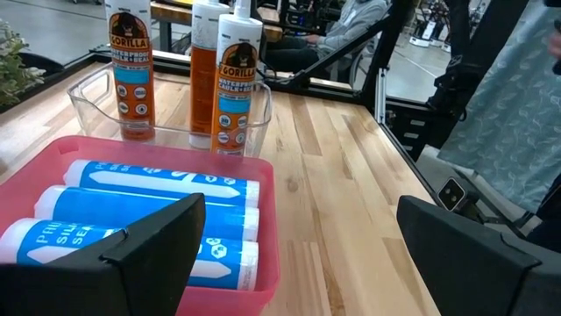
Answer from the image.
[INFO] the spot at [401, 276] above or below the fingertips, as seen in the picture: Below.
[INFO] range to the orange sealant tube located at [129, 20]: 0.336 m.
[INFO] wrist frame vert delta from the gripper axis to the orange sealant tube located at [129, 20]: 0.098 m up.
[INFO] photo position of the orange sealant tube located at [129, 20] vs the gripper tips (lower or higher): Higher.
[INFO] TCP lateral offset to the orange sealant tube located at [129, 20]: 0.194 m left.
